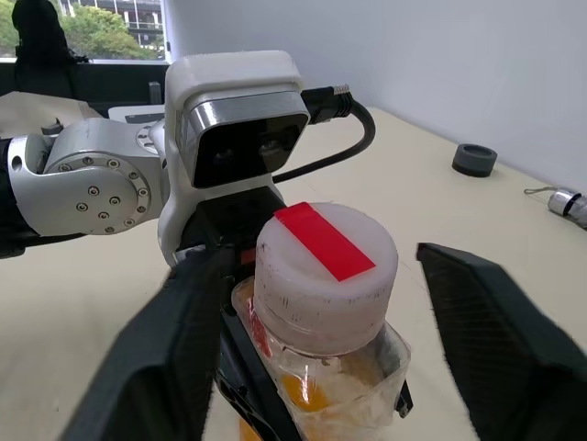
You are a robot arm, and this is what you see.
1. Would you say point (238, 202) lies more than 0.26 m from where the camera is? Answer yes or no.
no
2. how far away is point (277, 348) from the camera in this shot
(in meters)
Somewhere near 0.106 m.
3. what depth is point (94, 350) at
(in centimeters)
It's 26.4 cm away.
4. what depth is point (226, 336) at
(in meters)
It's 0.123 m away.
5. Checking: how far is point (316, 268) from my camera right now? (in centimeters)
About 9.6 cm from the camera.
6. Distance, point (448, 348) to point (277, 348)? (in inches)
The distance is about 1.8 in.
